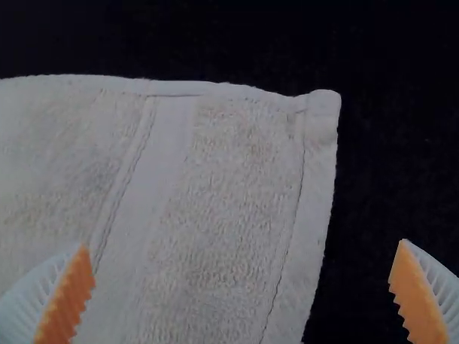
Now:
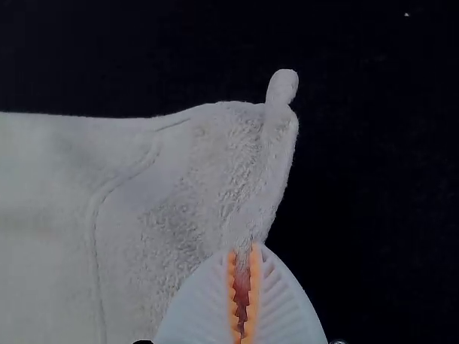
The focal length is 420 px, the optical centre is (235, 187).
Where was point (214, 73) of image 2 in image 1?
[165, 45]
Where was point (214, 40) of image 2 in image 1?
[164, 11]
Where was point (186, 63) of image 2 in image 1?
[133, 36]
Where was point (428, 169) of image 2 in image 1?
[409, 148]
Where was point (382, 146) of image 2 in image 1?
[358, 123]
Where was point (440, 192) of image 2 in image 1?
[424, 172]
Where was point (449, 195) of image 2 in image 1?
[434, 175]
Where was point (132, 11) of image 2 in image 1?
out of view
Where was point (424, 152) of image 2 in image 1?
[403, 130]
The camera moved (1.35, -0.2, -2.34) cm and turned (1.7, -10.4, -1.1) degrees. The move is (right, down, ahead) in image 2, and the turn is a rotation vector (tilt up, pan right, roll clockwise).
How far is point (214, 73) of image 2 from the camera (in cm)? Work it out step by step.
Match in image 1: (165, 45)
Lens distortion: too large to triangulate
Estimated depth: about 21.9 cm
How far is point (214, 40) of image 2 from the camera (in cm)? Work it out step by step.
Match in image 1: (164, 11)
Lens distortion: too large to triangulate
Estimated depth: about 23.0 cm
